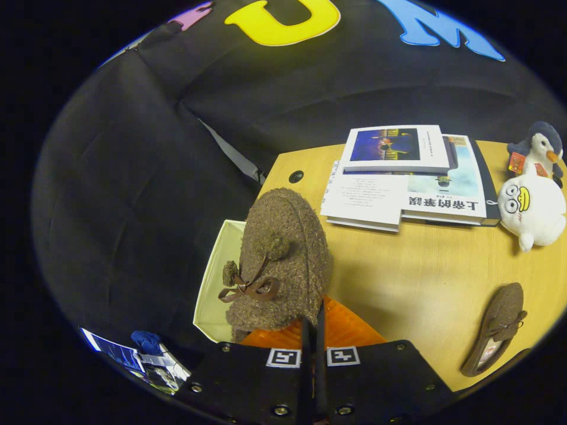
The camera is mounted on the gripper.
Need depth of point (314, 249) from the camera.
12.7cm.
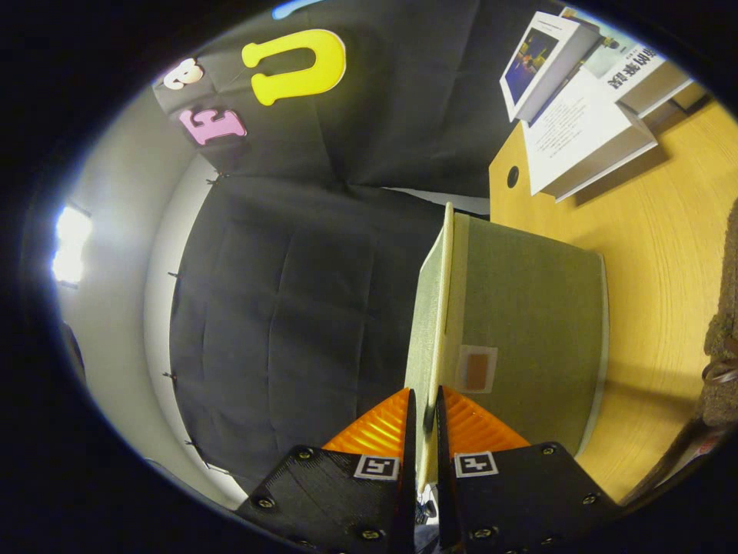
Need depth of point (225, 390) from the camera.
92.7cm.
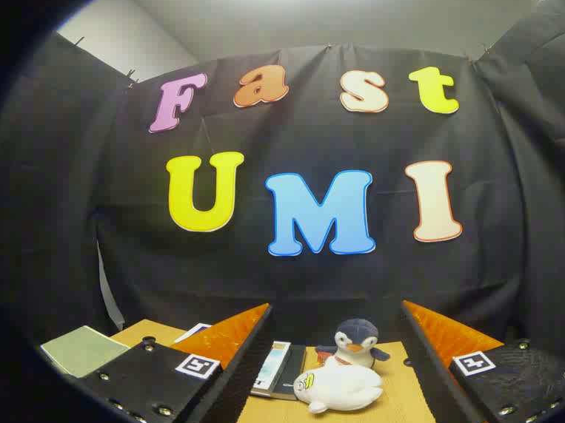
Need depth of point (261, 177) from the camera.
85.8cm.
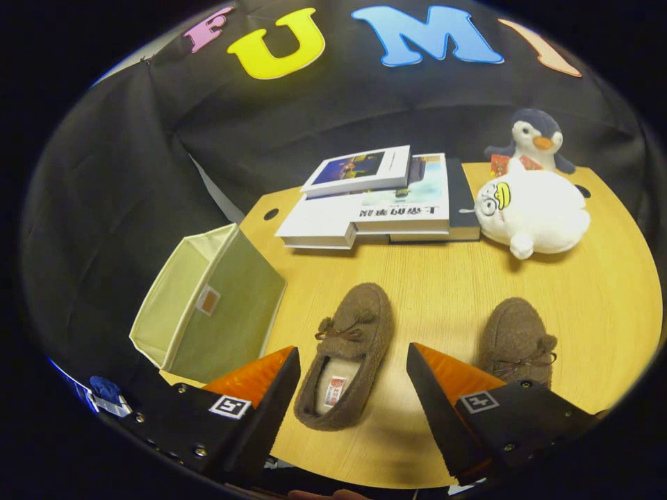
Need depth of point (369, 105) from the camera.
52.6cm.
